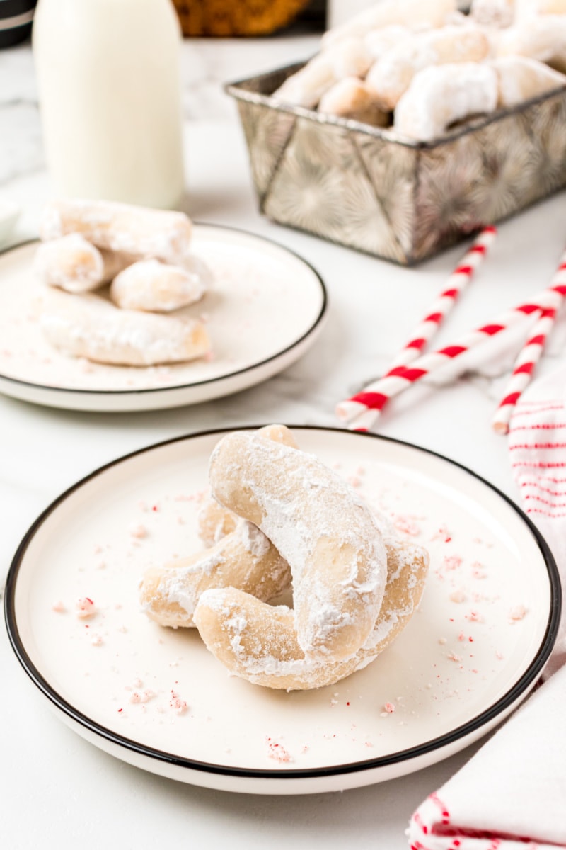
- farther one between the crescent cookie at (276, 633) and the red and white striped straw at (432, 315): the red and white striped straw
